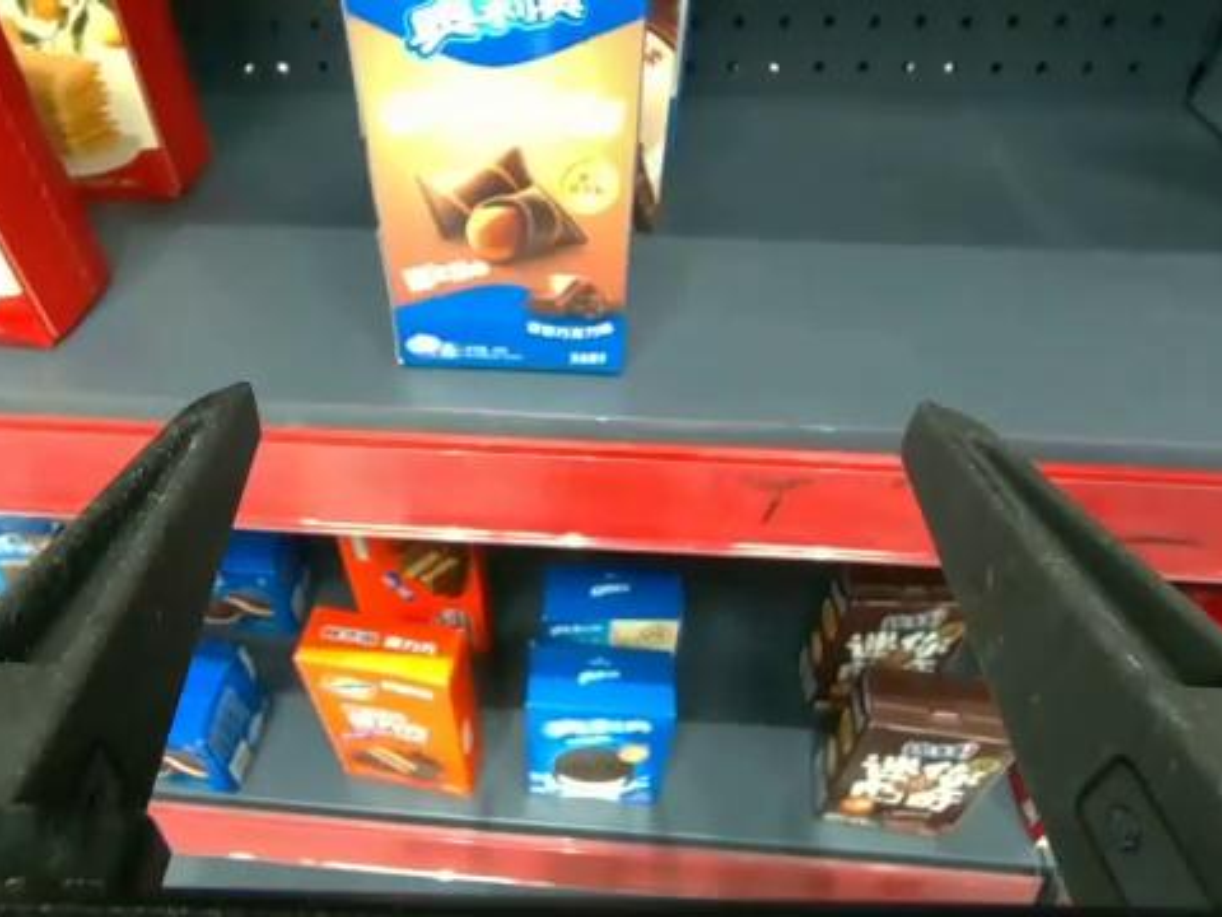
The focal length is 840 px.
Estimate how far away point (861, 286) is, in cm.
36.1
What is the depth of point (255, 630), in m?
0.725
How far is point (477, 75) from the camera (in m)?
0.251
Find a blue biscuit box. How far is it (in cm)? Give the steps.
Location: (602, 699)
Endpoints: (528, 718), (673, 727)
Apparent span = sqrt((673 - 528)^2 + (727 - 718)^2) = 145 px
True span: about 9.7 cm
Depth = focal length * true span / apparent span = 840 * 9.7 / 145 = 56.2 cm
